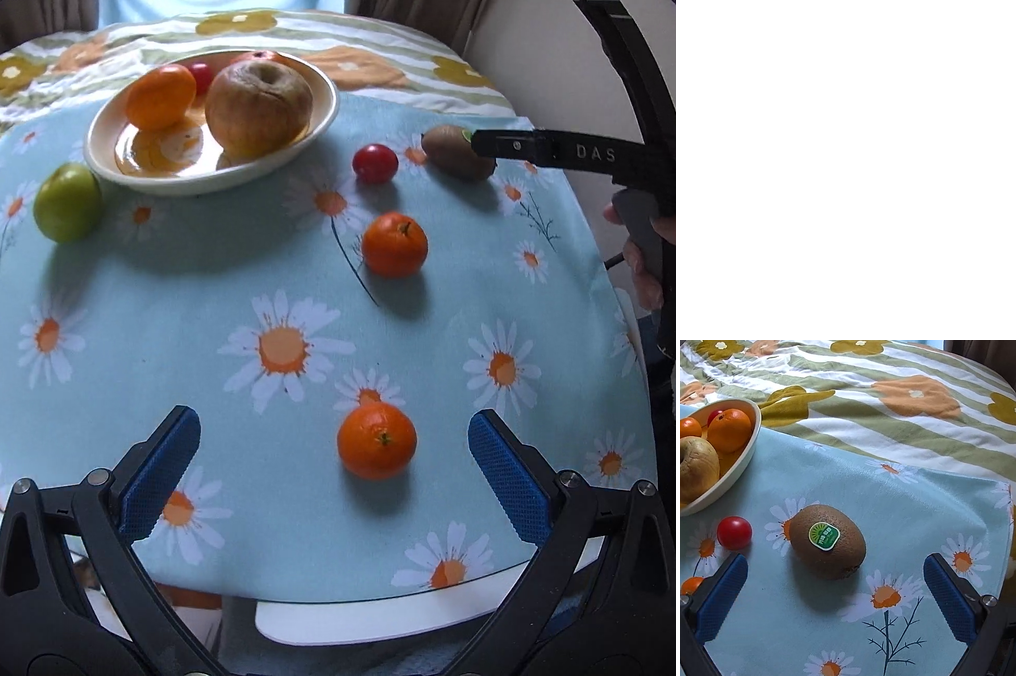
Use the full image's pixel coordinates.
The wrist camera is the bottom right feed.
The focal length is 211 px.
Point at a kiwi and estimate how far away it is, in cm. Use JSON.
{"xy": [827, 541], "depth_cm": 13.9}
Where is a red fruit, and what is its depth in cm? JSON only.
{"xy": [734, 532], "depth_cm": 16.3}
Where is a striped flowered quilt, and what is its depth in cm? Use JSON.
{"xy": [884, 376], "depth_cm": 64.2}
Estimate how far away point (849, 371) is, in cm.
67.2
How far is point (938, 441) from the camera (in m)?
0.457
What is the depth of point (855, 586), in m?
0.154
